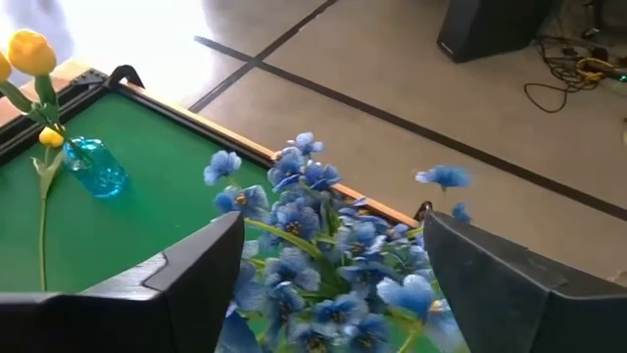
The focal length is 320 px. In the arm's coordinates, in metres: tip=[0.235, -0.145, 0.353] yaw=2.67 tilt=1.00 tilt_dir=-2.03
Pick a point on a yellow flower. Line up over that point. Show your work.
Yellow flower: pixel (31, 54)
Where the gripper would land: (332, 311)
Error right in the image ≈ -0.266 m
Error up in the image ≈ 0.205 m
Image right, in the arm's axes = (cos(yaw), sin(yaw)) = (cos(2.67), sin(2.67)) = (-0.891, 0.454)
Image up, in the arm's axes = (-sin(yaw), cos(yaw)) = (-0.454, -0.891)
Move = error right × image right + error up × image up = -0.266 × (-0.891, 0.454) + 0.205 × (-0.454, -0.891) = (0.144, -0.303) m
Goal = tip + move = (0.235, -0.145) + (0.144, -0.303) = (0.379, -0.448) m
Length of the move = √(0.144² + (-0.303)²) = 0.335 m
Lined up already (within 0.02 m)? 0.335 ≥ 0.02, so no
